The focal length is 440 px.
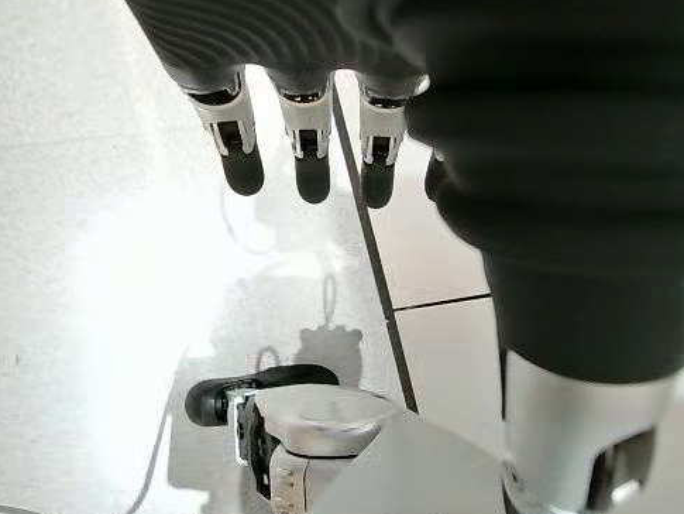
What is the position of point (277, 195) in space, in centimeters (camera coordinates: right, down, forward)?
(-9.1, -8.5, 62.6)

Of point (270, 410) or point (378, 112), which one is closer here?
point (378, 112)

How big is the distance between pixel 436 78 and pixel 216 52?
0.053 metres

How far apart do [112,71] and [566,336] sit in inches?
27.78

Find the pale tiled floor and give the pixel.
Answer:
(10, 180)

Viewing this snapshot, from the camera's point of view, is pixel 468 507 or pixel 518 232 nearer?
pixel 518 232

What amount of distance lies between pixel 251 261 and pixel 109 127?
0.844 feet

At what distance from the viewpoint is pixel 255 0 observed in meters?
0.076

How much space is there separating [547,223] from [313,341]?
1.822ft

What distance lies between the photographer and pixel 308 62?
0.307 ft

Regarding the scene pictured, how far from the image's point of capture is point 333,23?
80mm

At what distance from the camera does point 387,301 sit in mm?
621

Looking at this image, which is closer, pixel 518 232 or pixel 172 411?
pixel 518 232

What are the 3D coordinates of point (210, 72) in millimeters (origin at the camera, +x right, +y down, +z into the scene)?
(-30, -42, 106)

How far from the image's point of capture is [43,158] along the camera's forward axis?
583 millimetres

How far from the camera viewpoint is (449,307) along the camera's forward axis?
529 millimetres

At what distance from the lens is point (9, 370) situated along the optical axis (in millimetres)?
526

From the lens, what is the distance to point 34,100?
23.53 inches
